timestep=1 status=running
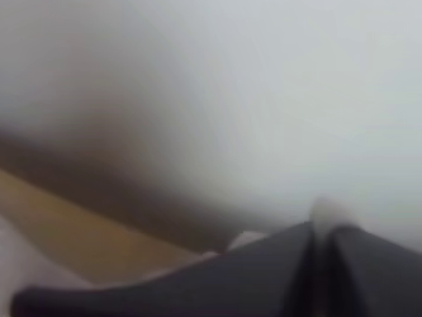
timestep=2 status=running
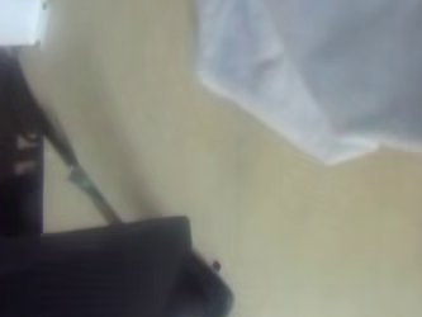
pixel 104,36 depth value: 316mm
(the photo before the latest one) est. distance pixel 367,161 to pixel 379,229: 87mm
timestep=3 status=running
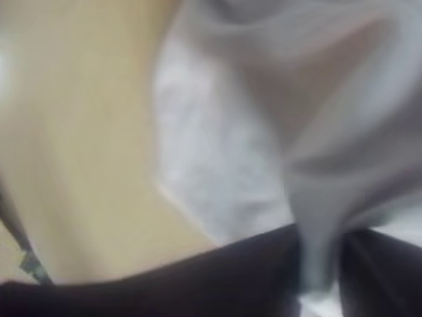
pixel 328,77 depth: 131mm
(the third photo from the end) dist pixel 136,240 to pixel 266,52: 201mm
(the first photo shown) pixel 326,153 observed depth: 388mm
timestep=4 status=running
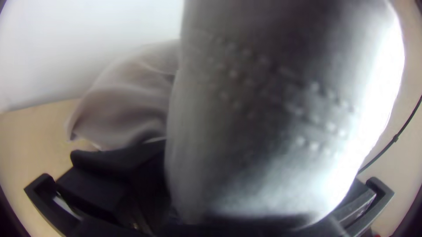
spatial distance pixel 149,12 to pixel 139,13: 27mm
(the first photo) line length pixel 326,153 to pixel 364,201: 64mm
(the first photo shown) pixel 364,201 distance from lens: 401mm
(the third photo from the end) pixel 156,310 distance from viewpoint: 98mm
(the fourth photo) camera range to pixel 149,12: 314mm
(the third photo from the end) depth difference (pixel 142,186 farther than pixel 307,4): 120mm
